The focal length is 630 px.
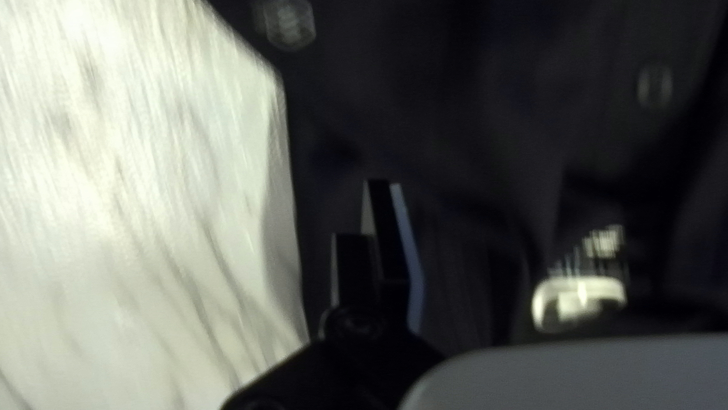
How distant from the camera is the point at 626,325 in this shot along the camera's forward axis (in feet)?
0.933

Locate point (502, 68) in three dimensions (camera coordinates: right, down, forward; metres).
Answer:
(0.047, -0.047, 0.223)

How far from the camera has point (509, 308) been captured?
0.254 meters

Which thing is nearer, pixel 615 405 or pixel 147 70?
pixel 615 405

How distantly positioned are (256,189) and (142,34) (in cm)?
7.1

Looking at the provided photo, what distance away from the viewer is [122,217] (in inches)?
9.68

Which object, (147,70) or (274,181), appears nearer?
(147,70)

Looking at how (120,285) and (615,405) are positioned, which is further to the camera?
(120,285)

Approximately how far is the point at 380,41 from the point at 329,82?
22mm

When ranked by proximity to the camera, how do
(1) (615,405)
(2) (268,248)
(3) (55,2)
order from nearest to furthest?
(1) (615,405) < (3) (55,2) < (2) (268,248)

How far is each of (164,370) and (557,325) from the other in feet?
0.589

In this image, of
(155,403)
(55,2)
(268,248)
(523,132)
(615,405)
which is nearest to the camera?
(615,405)

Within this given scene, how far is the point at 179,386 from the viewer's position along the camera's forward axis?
0.295 m

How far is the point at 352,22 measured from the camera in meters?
0.203

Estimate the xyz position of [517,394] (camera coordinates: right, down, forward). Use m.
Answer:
(0.017, 0.021, 0.073)

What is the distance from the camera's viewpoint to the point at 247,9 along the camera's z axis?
202 millimetres

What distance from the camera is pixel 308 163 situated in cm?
23.2

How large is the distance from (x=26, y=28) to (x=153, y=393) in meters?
0.176

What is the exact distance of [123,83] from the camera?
0.218 metres

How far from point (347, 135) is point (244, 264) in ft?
0.250

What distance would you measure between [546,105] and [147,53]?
142 millimetres

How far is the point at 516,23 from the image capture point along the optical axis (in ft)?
0.702

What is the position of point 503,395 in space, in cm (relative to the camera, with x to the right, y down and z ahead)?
(1.6, 2.2, 7.3)
